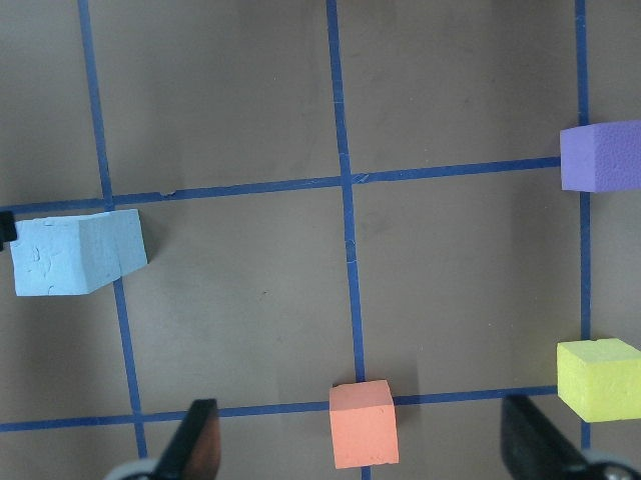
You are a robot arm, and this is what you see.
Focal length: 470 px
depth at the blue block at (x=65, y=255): 36.6 centimeters
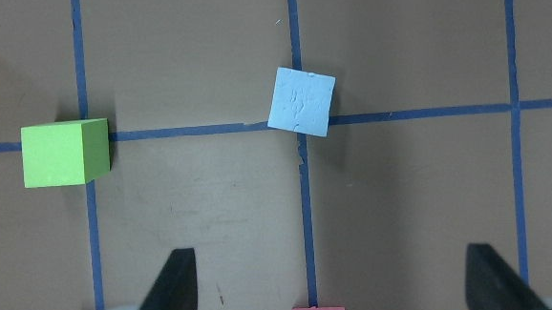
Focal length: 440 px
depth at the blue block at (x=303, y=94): 43.3 centimeters
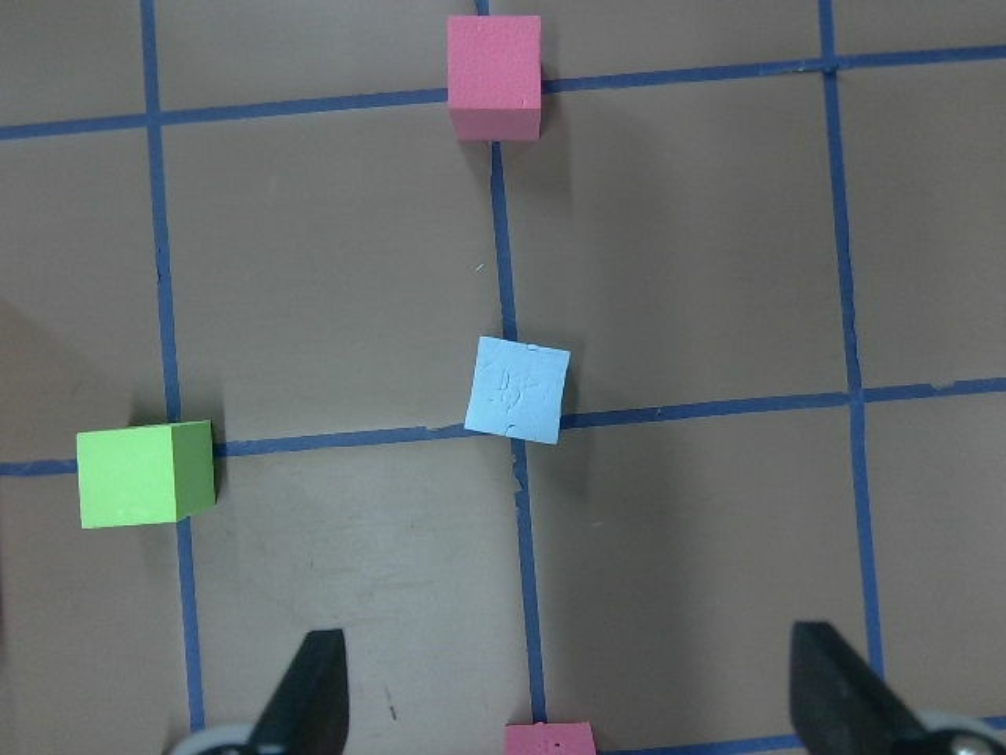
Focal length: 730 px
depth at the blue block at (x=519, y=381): 45.4 centimeters
